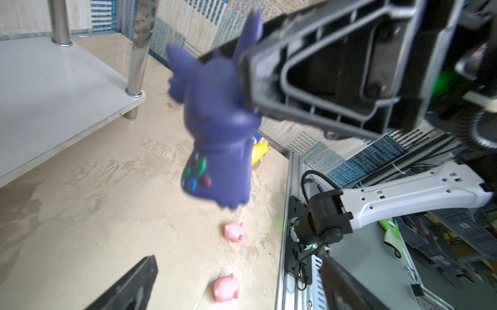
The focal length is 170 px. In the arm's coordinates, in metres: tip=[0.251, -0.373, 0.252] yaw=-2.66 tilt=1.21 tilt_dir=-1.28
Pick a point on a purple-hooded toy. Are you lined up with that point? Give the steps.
Purple-hooded toy: pixel (221, 124)
Spot straight below the gripper: (162, 287)
Gap right in the image ≈ -0.033 m (measured in the arm's xy plane; from this camera angle, the point appears right of the landing spot)
Gap up in the image ≈ 0.026 m
Image right, in the arm's axes = (cos(yaw), sin(yaw)) = (cos(-2.66), sin(-2.66)) = (-0.886, -0.463)
Image up, in the arm's axes = (-sin(yaw), cos(yaw)) = (0.463, -0.886)
Move = gap right * image right + gap up * image up = -0.033 * (-0.886, -0.463) + 0.026 * (0.463, -0.886) = (0.041, -0.008) m
Target = tip + move = (0.251, -0.373) + (0.041, -0.008) = (0.292, -0.381) m
Distance to move = sqrt(0.041^2 + (-0.008)^2) = 0.042 m
Lined up (within 0.02 m)? 0.042 >= 0.02, so no
